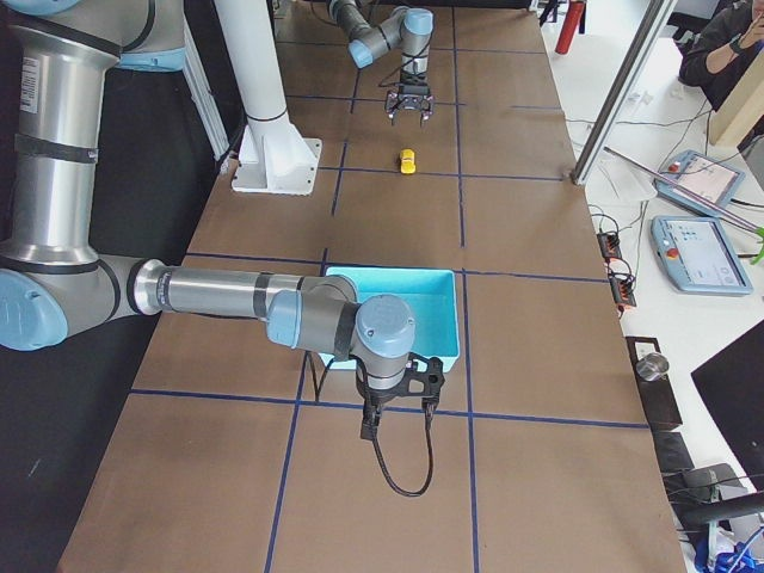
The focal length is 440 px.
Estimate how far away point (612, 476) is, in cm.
93.1
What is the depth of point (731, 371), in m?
0.90
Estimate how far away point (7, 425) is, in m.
0.79
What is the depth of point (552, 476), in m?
0.93
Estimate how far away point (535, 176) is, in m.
1.47
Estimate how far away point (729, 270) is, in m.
1.34
